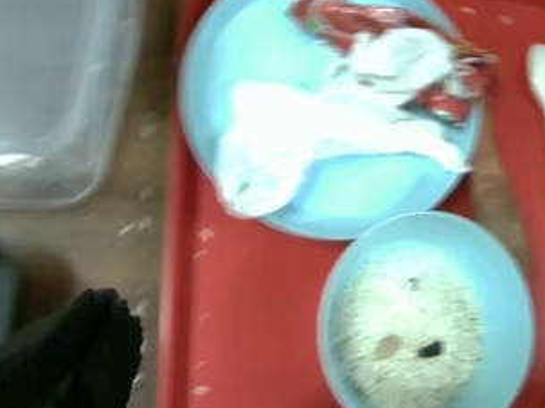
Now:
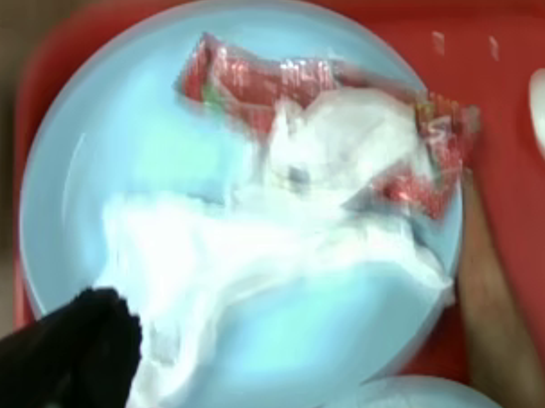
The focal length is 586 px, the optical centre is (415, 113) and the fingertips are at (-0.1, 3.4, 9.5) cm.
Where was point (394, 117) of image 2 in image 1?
[438, 51]
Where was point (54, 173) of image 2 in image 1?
[203, 58]
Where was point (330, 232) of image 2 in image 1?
[387, 123]
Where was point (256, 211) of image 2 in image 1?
[337, 103]
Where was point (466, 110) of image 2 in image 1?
[488, 55]
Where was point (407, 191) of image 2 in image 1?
[441, 105]
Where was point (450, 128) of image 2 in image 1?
[474, 65]
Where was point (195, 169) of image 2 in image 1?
[297, 69]
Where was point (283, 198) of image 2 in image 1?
[356, 97]
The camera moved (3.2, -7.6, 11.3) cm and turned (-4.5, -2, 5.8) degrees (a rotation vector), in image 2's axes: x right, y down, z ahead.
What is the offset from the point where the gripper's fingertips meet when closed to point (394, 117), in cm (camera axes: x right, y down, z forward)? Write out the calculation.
In image 1: (438, 51)
Lens distortion: small
With the camera's turn undone = (438, 51) rotated by (4.5, 2, -5.8) degrees = (450, 1)
Shift in y = 1 - 117 = -116 px
Pixels from centre = 1 - 113 = -112 px
Depth = (focal length * move down - pixels from centre * move ahead) / shift = (586 * (-7.6) - (-112) * 11.3) / (-116) = (-4453.6 - (-1265.6)) / (-116) = -3188 / (-116) = 27.5 cm
Right of the camera = (x - centre x) * depth / focal length = (394 - 415) * 27.5 / 586 = -1.0 cm
Down from the camera = (y - centre y) * depth / focal length = (117 - 113) * 27.5 / 586 = 0.2 cm
From the fingertips = (right, down, depth) - fingertips = (-1.0, 0.2, 27.5) - (-0.1, 3.4, 9.5) = (-0.9, -3.2, 18.0) cm
Between the fingers? no
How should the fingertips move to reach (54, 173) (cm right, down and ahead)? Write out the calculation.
In image 1: (203, 58)
Lens distortion: small
With the camera's turn undone = (203, 58) rotated by (4.5, 2, -5.8) degrees = (217, 33)
Shift in x = 217 - 54 = 163 px
Pixels from centre = 217 - 415 = -198 px
Depth = (focal length * move right - pixels from centre * move ahead) / shift = (586 * 3.2 - (-198) * 11.3) / 163 = (1875.2 - (-2237.4)) / 163 = 4112.6 / 163 = 25.2 cm
Right of the camera = (x - centre x) * depth / focal length = (54 - 415) * 25.2 / 586 = -15.5 cm
Down from the camera = (y - centre y) * depth / focal length = (173 - 113) * 25.2 / 586 = 2.6 cm
From the fingertips = (right, down, depth) - fingertips = (-15.5, 2.6, 25.2) - (-0.1, 3.4, 9.5) = (-15.4, -0.8, 15.7) cm
Between the fingers? no
